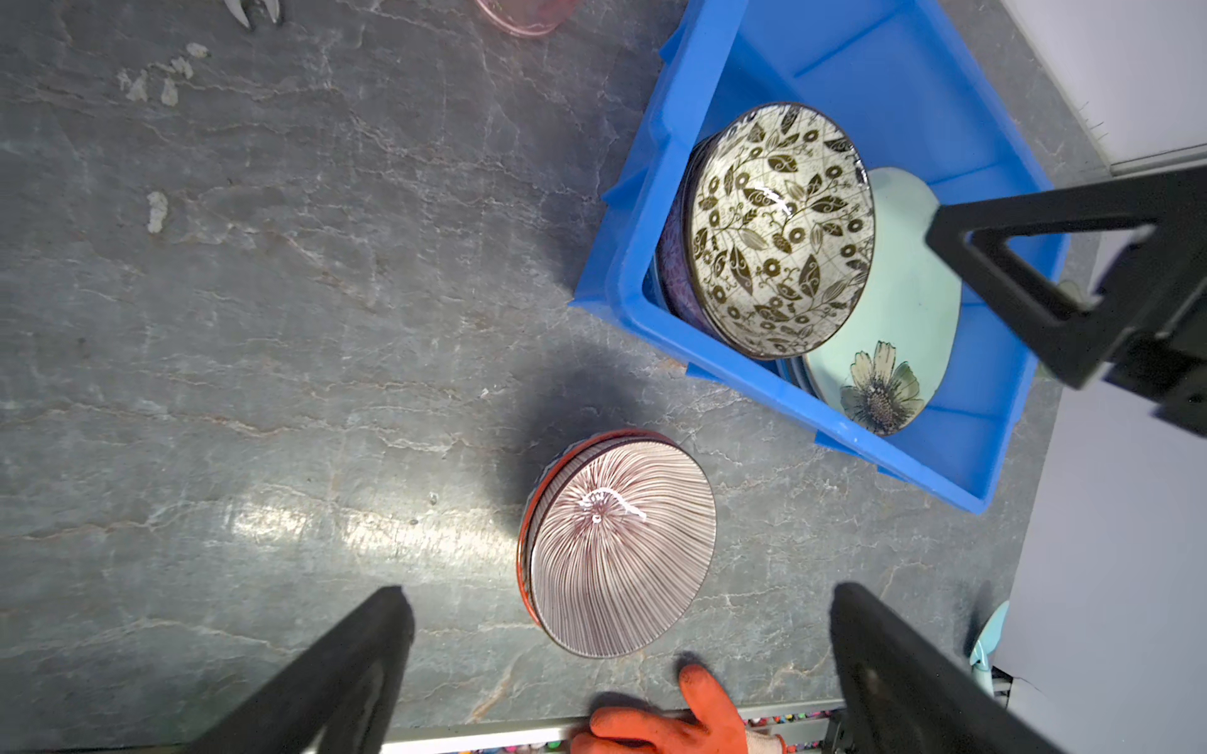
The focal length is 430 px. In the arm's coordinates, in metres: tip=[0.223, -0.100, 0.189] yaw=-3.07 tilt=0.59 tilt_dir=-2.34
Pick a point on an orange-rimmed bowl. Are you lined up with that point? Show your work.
Orange-rimmed bowl: pixel (525, 555)
Spot straight below the gripper: (469, 438)
Gap right in the image ~ 0.017 m
Gap up in the image ~ -0.046 m
Image right, in the arm's axes = (cos(yaw), sin(yaw)) = (cos(-3.07), sin(-3.07)) = (-0.997, -0.072)
Image up, in the arm's axes = (-sin(yaw), cos(yaw)) = (0.072, -0.997)
Move = gap right * image right + gap up * image up = 0.017 * (-0.997, -0.072) + (-0.046) * (0.072, -0.997) = (-0.020, 0.045) m
New position = tip + move = (0.223, -0.100) + (-0.020, 0.045) = (0.203, -0.055) m
Length of the move = sqrt((-0.020)**2 + 0.045**2) = 0.049 m
Lined up (within 0.02 m)? 0.049 >= 0.02, so no
